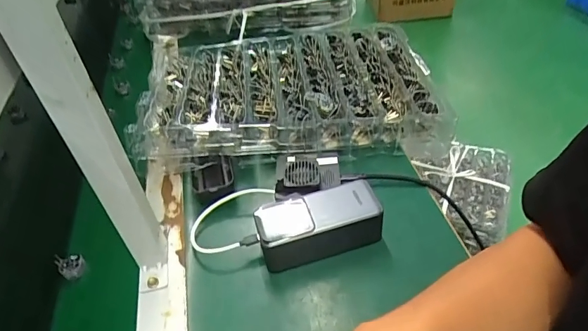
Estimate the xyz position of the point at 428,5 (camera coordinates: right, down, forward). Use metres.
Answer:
(0.691, -0.818, 2.171)

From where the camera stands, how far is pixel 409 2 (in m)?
2.096

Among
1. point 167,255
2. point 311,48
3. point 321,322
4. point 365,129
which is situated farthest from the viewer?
point 311,48

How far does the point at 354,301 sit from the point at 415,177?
6.93 inches

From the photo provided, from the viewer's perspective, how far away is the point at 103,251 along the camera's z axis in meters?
0.504

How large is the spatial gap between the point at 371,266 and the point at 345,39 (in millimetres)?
393

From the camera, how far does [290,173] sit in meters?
0.484

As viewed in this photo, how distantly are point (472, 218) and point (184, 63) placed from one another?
763 millimetres

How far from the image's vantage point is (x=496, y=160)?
1.126 m

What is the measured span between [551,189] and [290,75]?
373mm

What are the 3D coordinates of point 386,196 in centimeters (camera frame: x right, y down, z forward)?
(11.0, 3.7, 50.3)

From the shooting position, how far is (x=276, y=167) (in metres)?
0.538

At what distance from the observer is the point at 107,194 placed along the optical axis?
378 millimetres

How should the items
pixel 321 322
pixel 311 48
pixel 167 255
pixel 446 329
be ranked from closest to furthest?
pixel 446 329 < pixel 321 322 < pixel 167 255 < pixel 311 48

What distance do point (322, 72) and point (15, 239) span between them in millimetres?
515

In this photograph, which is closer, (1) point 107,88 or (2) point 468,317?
(2) point 468,317

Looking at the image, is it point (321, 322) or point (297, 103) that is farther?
point (297, 103)

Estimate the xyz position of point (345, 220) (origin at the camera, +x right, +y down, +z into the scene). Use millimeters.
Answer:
(52, 56, 428)

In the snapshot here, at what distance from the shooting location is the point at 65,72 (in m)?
0.304

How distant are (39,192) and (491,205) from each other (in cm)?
95.1

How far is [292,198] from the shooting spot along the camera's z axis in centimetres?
45.3

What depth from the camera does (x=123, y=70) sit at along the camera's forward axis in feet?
2.477

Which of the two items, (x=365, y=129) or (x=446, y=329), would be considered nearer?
(x=446, y=329)
